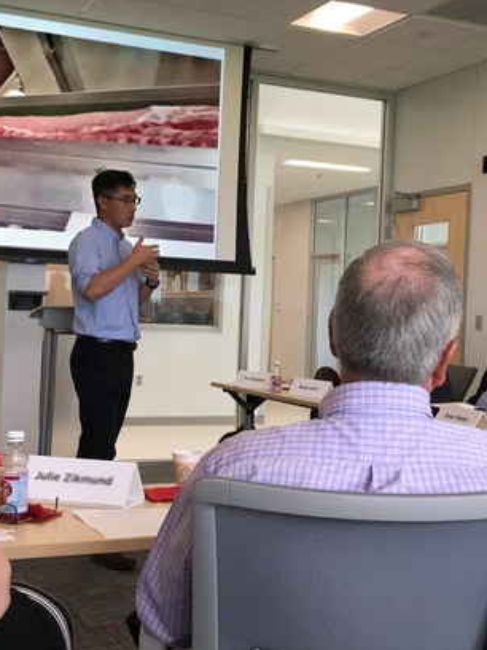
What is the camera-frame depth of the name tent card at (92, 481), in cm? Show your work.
Edges: (27, 479), (142, 485)
Actual size parallel to the image plane: about 25.6 cm
Size in the image = sqrt((142 - 27)^2 + (485 - 479)^2) = 115 px
Focal length: about 940 px
Depth = focal length * actual size / size in the image = 940 * 25.6 / 115 = 209.3 cm
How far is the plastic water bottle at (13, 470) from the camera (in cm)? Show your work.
Edges: (17, 430), (11, 520)
Actual size parallel to the image plane: about 18.3 cm
Size in the image = sqrt((17 - 11)^2 + (520 - 430)^2) = 90 px
Depth = focal length * actual size / size in the image = 940 * 18.3 / 90 = 191.1 cm
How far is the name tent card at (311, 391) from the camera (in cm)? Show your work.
Edges: (290, 383), (330, 390)
Actual size parallel to the image plane: about 21.9 cm
Size in the image = sqrt((330 - 290)^2 + (390 - 383)^2) = 41 px
Depth = focal length * actual size / size in the image = 940 * 21.9 / 41 = 502.1 cm
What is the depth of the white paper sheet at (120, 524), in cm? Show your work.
Edges: (73, 513), (168, 508)
Actual size parallel to the image plane: about 19.2 cm
Size in the image = sqrt((168 - 73)^2 + (513 - 508)^2) = 95 px
Depth = focal length * actual size / size in the image = 940 * 19.2 / 95 = 190.0 cm
